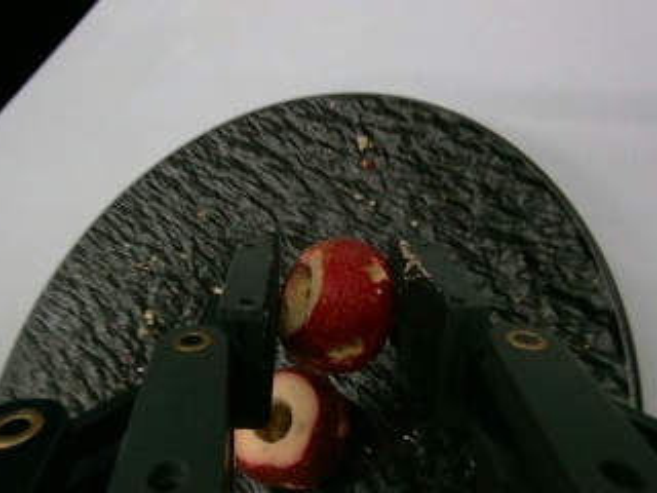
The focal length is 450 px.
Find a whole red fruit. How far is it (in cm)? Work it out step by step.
Pixel: (341, 309)
Edges: (336, 239), (336, 372)
Size in pixels = 372 - 239 = 133 px
Actual size: about 2.8 cm
Distance from the camera = focal length * actual size / size in pixels = 450 * 2.8 / 133 = 9.5 cm
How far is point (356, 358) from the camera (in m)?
0.088
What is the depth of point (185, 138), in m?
0.254
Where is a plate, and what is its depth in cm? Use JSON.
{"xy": [485, 206], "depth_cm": 12.4}
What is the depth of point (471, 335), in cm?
7.2
